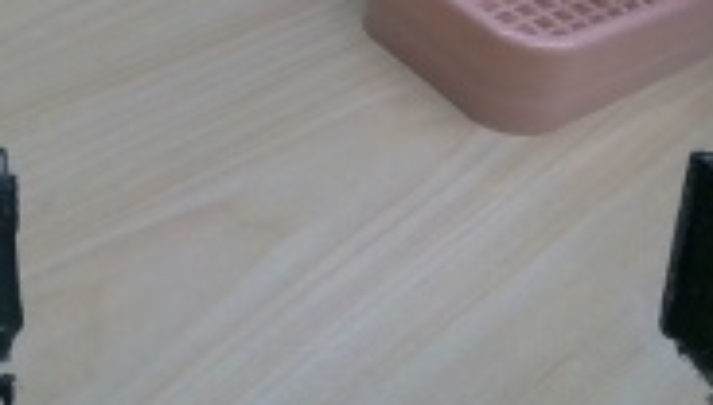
What's the depth of pixel [539, 247] in this frame? Roughly is fine. Answer: approximately 245 mm
What depth does the camera see pixel [598, 56] at? Roughly is fine. Answer: approximately 274 mm
need distance pixel [598, 348] to pixel [598, 56]
Roughly is fine. Answer: approximately 98 mm
Estimate the true distance between pixel [582, 360] and pixel [450, 352]. Roughly is fine. Answer: approximately 33 mm
Give the depth of pixel [450, 352] relative to the camera. Roughly is fine. Answer: approximately 215 mm
What is the distance between the camera and pixel [598, 348]? Roughly is fine. Answer: approximately 224 mm
